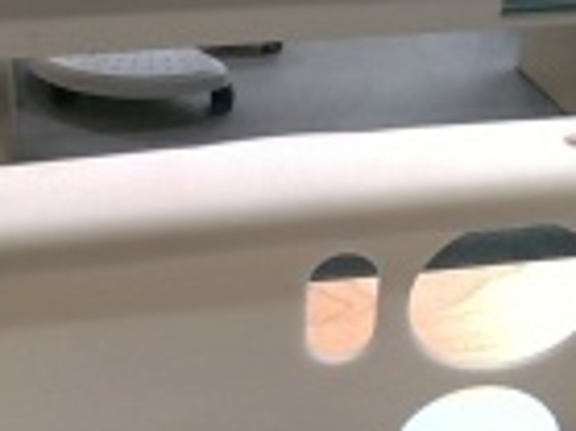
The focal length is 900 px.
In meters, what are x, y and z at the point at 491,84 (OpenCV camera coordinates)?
(0.437, -0.281, 2.069)

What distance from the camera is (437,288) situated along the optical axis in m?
0.396

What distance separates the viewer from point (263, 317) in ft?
0.257

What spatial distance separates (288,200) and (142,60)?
1820mm

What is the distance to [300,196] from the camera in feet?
0.222

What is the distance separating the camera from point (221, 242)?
0.067m

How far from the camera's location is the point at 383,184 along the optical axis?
0.069m

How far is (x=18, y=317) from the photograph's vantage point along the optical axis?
0.242 feet

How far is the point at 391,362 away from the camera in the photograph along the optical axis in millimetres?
83

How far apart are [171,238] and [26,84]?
6.627 ft

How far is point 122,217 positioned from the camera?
65 mm

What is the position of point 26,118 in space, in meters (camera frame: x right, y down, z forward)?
(-0.553, -0.204, 1.864)

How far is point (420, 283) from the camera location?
0.396 metres

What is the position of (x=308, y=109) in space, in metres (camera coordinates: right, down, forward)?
(0.036, -0.218, 1.934)

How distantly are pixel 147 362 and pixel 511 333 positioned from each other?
1.024 feet

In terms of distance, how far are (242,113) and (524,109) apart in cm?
59.1
